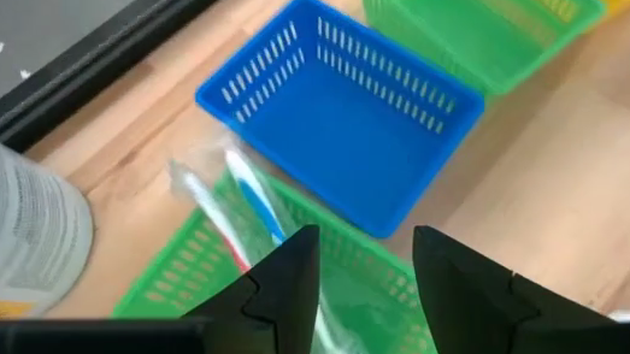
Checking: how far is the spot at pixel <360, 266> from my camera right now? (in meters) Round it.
0.24 meters
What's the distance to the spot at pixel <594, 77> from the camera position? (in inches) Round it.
12 inches
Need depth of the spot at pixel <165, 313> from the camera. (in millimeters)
233 millimeters
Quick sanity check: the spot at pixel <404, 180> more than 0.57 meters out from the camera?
nope
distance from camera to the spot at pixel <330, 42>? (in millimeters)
290 millimeters
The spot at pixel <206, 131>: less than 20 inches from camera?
yep
